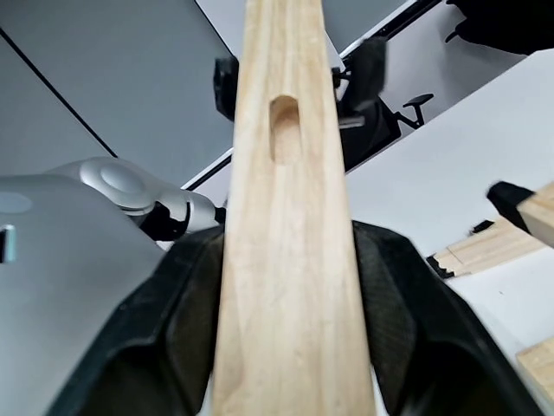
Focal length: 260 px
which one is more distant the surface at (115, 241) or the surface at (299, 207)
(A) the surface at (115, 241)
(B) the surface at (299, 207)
A

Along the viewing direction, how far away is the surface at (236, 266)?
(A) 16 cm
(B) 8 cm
B

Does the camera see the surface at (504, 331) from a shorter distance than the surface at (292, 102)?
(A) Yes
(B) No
B

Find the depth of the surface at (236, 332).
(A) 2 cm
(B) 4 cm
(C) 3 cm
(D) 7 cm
D

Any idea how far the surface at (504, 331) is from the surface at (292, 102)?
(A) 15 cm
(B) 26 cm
B

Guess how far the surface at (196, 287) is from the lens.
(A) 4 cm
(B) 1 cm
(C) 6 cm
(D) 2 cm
C

